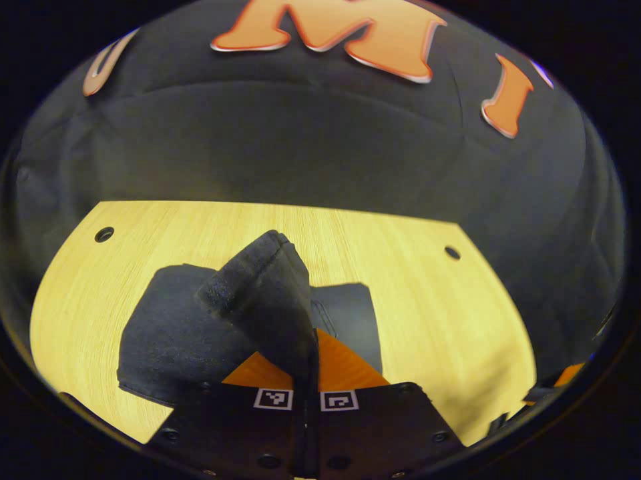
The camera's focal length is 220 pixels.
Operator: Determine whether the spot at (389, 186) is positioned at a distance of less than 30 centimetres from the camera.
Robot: no
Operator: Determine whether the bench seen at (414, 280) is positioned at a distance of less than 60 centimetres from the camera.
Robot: yes
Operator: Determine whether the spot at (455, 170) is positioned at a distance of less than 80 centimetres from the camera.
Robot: yes
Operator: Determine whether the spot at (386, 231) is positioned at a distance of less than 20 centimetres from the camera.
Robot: no
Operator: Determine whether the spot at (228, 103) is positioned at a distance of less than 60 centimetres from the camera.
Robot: yes
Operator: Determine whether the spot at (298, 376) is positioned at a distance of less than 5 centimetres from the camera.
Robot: no
